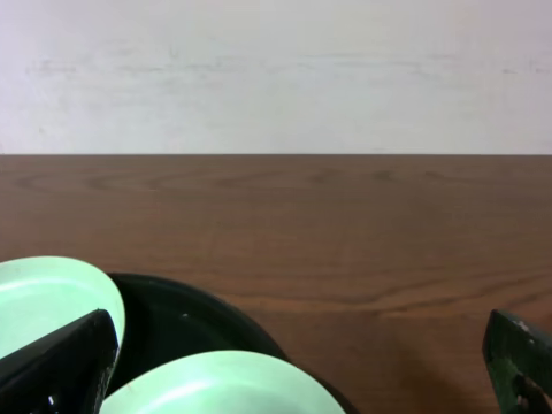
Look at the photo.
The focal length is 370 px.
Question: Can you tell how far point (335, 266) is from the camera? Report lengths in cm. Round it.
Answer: 37 cm, roughly.

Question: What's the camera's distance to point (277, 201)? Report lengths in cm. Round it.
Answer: About 48 cm.

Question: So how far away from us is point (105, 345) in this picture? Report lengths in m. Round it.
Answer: It's about 0.09 m away.

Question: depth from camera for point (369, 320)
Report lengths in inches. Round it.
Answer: Its depth is about 12 in.

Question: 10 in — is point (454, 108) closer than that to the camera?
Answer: no

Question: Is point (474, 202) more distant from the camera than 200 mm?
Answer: yes

